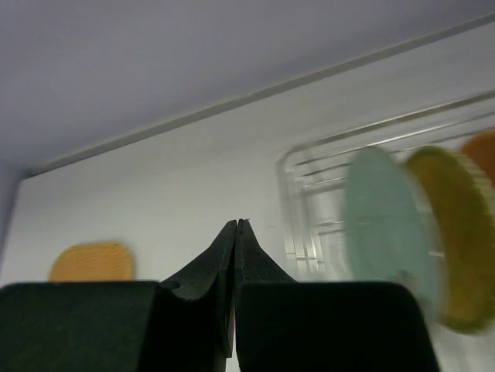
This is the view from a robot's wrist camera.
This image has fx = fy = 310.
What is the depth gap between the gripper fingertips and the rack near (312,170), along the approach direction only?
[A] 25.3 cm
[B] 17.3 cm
[A] 25.3 cm
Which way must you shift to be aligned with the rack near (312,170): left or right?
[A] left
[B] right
[B] right
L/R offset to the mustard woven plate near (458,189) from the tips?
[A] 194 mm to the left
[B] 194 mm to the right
[B] 194 mm to the right
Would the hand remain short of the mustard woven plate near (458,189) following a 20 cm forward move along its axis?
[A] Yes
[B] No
[B] No
